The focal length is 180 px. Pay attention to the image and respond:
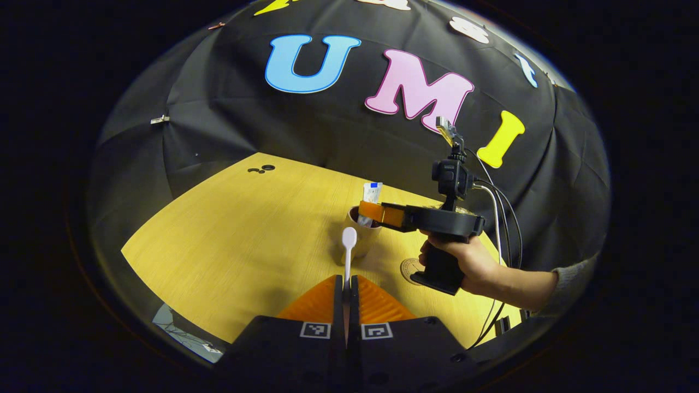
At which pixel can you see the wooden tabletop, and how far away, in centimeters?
(246, 234), 33.3 centimeters

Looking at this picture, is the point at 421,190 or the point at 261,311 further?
the point at 421,190

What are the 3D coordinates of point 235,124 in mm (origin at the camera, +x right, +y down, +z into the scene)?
(-464, -356, 543)

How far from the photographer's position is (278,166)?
647 millimetres

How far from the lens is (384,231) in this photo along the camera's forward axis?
1.575 feet

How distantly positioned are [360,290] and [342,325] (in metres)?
0.04

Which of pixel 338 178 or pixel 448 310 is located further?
pixel 338 178

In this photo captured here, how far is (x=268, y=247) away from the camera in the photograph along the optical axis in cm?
32.7

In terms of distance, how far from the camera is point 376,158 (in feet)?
2.14

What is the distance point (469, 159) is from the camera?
55.8cm

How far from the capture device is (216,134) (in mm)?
529

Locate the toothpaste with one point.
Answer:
[371, 199]

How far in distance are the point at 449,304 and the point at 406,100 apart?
2.196 feet

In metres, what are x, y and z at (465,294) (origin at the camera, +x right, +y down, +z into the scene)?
(0.298, 0.273, 0.308)

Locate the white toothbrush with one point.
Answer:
(348, 251)

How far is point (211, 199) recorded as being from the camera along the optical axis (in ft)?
1.24

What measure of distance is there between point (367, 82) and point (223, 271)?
0.68 m

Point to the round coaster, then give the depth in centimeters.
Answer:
(409, 267), 37.2 centimeters

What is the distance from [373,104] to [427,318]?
1.995 feet

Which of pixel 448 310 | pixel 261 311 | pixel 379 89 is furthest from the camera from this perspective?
pixel 379 89

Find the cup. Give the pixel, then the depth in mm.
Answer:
[365,234], 319 mm

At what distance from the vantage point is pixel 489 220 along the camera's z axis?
2.400ft
